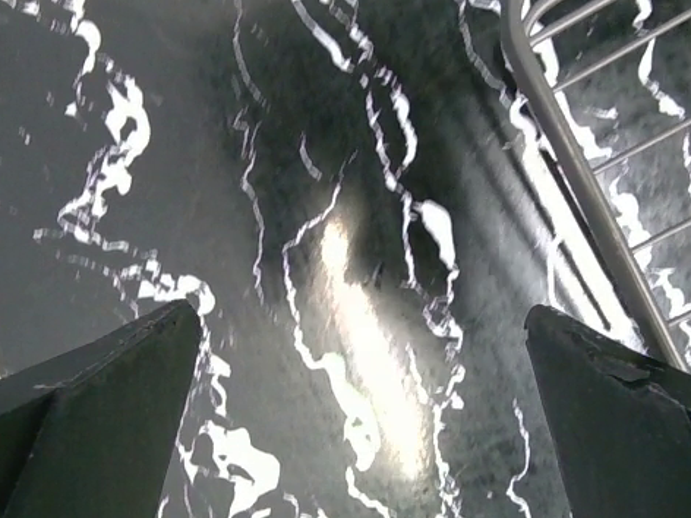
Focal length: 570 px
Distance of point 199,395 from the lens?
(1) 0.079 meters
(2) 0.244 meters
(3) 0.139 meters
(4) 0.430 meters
(2) 0.244 meters
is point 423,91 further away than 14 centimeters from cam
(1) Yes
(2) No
(1) Yes
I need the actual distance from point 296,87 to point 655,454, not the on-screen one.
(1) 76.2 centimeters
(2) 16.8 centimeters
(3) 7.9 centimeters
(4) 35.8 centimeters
(2) 16.8 centimeters
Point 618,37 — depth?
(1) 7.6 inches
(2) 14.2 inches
(1) 7.6 inches
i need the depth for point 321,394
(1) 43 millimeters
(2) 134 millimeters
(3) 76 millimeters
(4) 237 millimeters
(4) 237 millimeters
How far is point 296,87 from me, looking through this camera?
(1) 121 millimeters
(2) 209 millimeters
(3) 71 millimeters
(2) 209 millimeters
